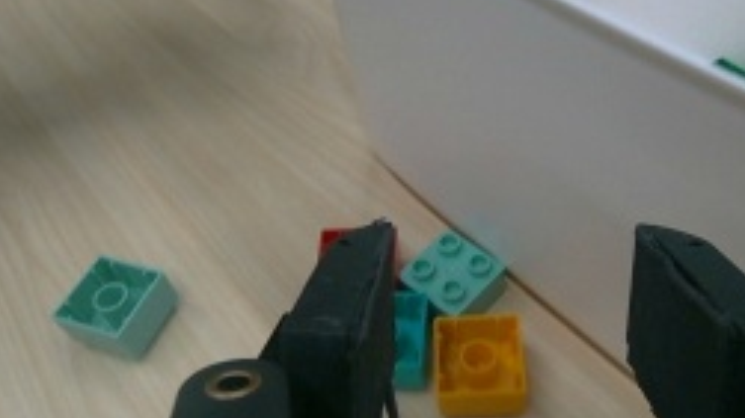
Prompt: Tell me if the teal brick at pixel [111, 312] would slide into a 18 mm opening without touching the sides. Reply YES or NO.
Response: NO

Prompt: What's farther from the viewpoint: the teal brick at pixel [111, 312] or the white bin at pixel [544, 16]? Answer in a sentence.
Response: The teal brick is the more distant one.

